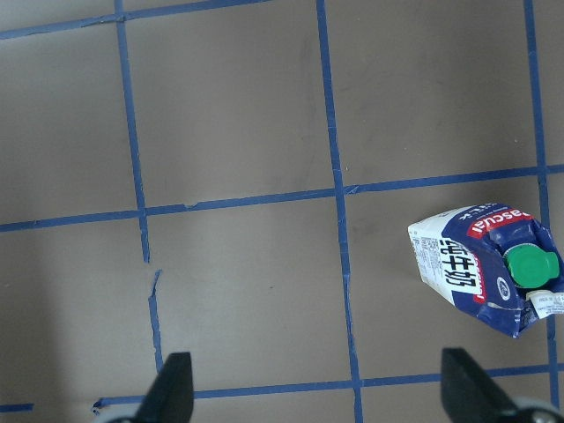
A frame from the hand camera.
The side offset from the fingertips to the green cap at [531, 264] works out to 7 inches right.
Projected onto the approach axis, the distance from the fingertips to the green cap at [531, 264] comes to 5 inches.
